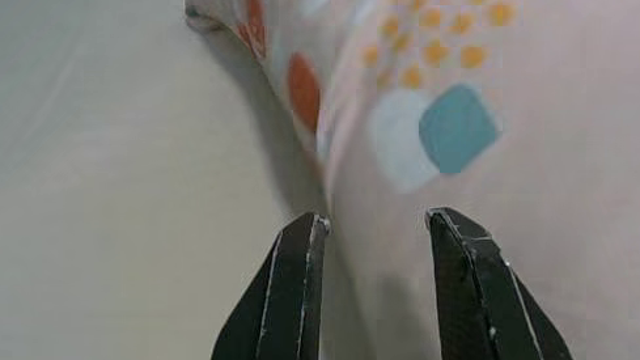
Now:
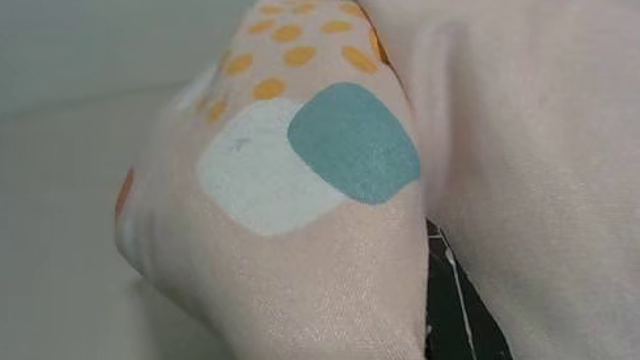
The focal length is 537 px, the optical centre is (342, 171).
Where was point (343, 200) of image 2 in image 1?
moved
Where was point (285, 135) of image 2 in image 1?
moved
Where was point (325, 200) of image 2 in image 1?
moved
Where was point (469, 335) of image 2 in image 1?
on the gripper
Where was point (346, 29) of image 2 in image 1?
moved
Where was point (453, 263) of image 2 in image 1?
on the gripper
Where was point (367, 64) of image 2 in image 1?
moved
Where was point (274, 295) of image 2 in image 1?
moved
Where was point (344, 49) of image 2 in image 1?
moved
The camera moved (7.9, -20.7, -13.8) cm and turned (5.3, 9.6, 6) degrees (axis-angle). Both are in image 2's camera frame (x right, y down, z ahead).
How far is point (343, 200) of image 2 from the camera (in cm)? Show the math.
In image 1: it moved, so can't triangulate
Depth ≈ 7.7 cm
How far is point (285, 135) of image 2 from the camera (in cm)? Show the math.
In image 1: it moved, so can't triangulate
Depth ≈ 8.9 cm
